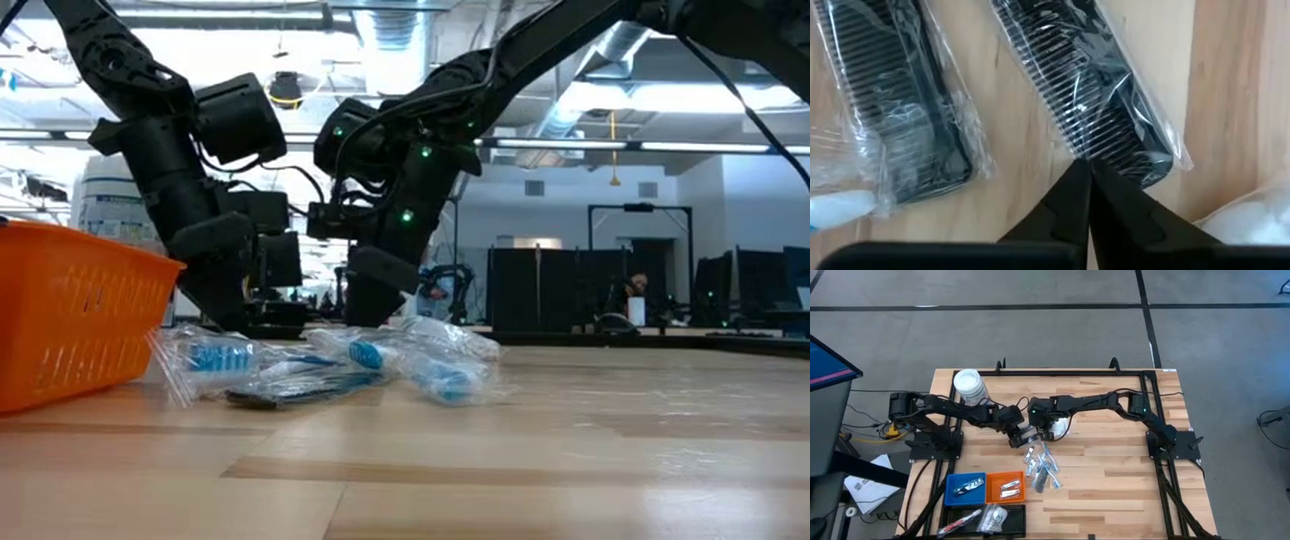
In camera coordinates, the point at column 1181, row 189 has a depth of 4.7 inches.
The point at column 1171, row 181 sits 4.7 inches from the camera.
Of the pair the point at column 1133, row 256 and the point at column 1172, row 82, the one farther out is the point at column 1172, row 82.
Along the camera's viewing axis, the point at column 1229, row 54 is 4.7 inches out.
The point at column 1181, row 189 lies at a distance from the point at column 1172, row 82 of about 1.5 inches.
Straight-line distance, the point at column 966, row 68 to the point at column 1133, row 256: 3.1 inches.
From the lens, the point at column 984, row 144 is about 4.3 inches away.
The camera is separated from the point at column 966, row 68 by 4.4 inches.
